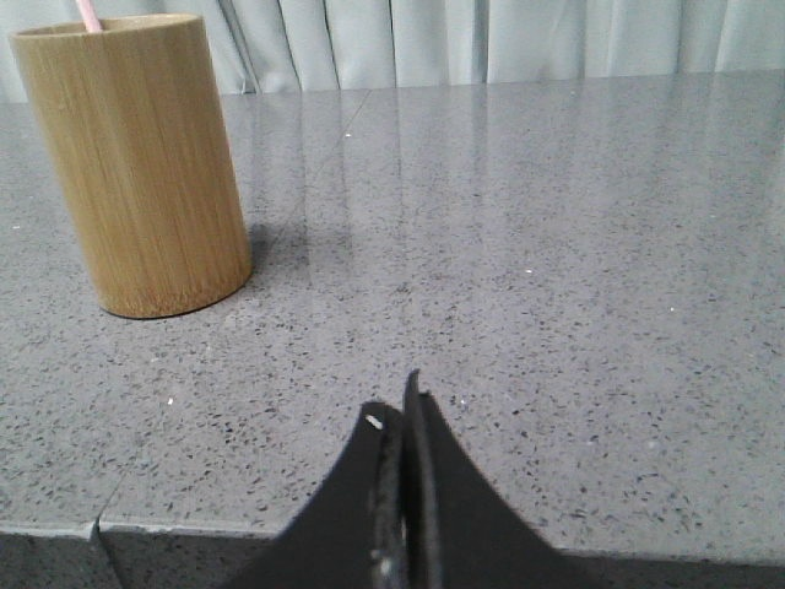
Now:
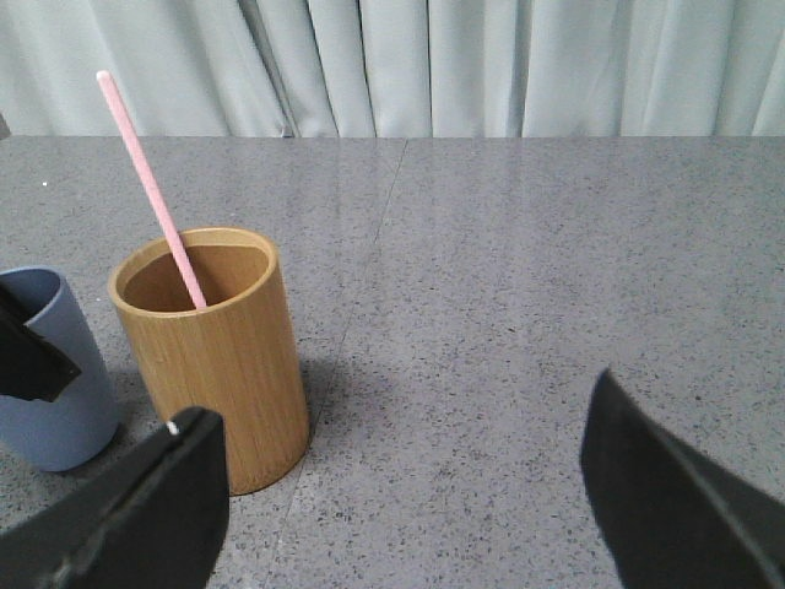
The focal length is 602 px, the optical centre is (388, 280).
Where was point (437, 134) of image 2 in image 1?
[401, 82]
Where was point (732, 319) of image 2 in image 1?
[709, 176]
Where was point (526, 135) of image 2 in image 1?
[491, 81]
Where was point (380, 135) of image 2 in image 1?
[343, 86]
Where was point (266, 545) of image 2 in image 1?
[192, 352]
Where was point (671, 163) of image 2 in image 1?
[636, 90]
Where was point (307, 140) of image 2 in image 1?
[268, 94]
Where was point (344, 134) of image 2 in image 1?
[306, 87]
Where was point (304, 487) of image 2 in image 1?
[242, 309]
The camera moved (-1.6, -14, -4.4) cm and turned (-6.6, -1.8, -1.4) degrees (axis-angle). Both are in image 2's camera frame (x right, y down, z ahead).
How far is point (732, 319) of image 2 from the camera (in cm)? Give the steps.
In image 1: (709, 176)
Lens distortion: small
Without the rotation = (709, 176) rotated by (6.6, 1.8, 1.4) degrees = (746, 109)
Shift in y = 109 − 319 = -210 px
Pixels from centre = 109 − 280 = -171 px
Depth = (focal length × move down − pixels from centre × move ahead) ÷ shift = (602 × (-14) − (-171) × (-4.4)) ÷ (-210) = (-8428 − 752.4) ÷ (-210) = -9180.4 ÷ (-210) = 43.7 cm
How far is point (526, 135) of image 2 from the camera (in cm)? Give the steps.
In image 1: (491, 81)
Lens distortion: small
Without the rotation = (491, 81) rotated by (6.6, 1.8, 1.4) degrees = (522, 2)
Shift in y = 2 − 135 = -133 px
Pixels from centre = 2 − 280 = -278 px
Depth = (focal length × move down − pixels from centre × move ahead) ÷ shift = (602 × (-14) − (-278) × (-4.4)) ÷ (-133) = (-8428 − 1223.2) ÷ (-133) = -9651.2 ÷ (-133) = 72.6 cm
